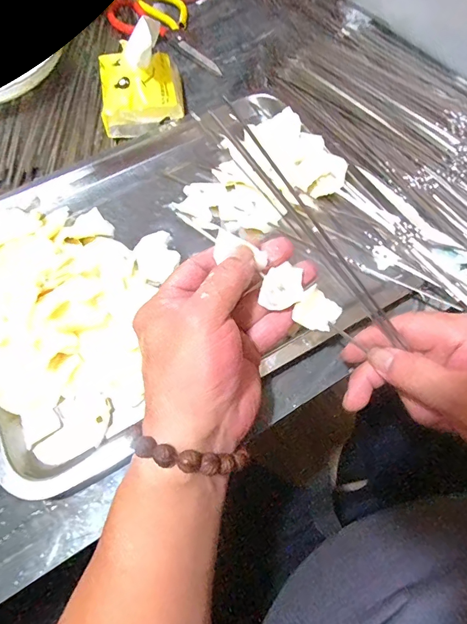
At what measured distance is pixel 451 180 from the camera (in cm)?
37.9

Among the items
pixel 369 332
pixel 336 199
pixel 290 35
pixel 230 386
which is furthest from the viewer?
pixel 290 35

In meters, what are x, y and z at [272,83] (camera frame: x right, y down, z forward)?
(0.046, -0.273, 0.466)

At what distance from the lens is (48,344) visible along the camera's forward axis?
304mm

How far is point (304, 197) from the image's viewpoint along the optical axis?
1.207 ft

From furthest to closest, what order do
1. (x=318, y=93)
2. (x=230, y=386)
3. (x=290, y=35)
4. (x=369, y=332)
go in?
(x=290, y=35) > (x=318, y=93) > (x=369, y=332) > (x=230, y=386)

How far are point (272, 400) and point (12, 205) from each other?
1.029 feet

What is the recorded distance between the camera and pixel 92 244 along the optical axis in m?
0.36

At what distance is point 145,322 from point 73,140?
0.30m

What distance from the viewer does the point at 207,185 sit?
389 mm

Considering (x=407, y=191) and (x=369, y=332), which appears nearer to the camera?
(x=369, y=332)

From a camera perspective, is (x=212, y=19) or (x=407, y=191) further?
(x=212, y=19)

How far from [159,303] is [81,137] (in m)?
0.28

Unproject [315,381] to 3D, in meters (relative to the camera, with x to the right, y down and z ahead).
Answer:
(0.066, 0.056, 0.313)

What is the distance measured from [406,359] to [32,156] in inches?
16.51

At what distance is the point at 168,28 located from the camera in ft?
1.66

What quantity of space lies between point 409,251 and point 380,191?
7.2 centimetres

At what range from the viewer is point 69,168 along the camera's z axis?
0.41 metres

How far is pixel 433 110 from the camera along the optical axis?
41.2cm

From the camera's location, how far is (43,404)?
11.88 inches

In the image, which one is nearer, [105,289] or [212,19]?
[105,289]

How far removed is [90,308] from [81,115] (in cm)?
25.9

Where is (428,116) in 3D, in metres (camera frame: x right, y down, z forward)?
(0.204, -0.204, 0.408)
